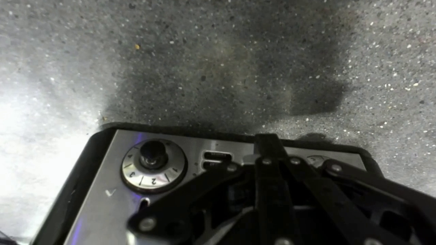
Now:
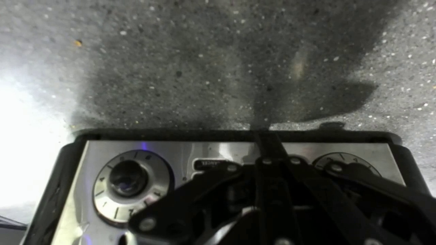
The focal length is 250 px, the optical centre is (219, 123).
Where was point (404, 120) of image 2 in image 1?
[371, 137]
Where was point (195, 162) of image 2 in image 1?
[205, 152]
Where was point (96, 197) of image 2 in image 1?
[124, 168]
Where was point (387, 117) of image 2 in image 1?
[358, 132]
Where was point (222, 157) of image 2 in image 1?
[227, 152]
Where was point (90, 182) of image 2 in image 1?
[118, 159]
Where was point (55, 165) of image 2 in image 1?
[86, 148]
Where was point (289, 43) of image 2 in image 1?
[285, 61]
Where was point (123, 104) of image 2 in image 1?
[153, 101]
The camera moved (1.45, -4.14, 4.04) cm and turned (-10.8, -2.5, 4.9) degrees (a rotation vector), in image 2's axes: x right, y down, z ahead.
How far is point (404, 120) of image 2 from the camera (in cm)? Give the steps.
In image 1: (371, 137)
Lens distortion: small
Without the rotation = (371, 137) rotated by (10.8, 2.5, -4.9) degrees = (387, 75)
Parallax in y = 75 - 120 = -45 px
Pixels from centre = 75 - 123 = -48 px
Depth = (focal length * move down - pixels from centre * move ahead) / parallax = (250 * (-4.14) - (-48) * 4.04) / (-45) = (-1035 - (-193.92)) / (-45) = -841.08 / (-45) = 18.7 cm
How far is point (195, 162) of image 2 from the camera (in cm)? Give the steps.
In image 1: (205, 152)
Lens distortion: small
Without the rotation = (205, 152) rotated by (10.8, 2.5, -4.9) degrees = (216, 105)
Parallax in y = 105 - 162 = -57 px
Pixels from centre = 105 - 123 = -18 px
Depth = (focal length * move down - pixels from centre * move ahead) / parallax = (250 * (-4.14) - (-18) * 4.04) / (-57) = (-1035 - (-72.72)) / (-57) = -962.28 / (-57) = 16.9 cm
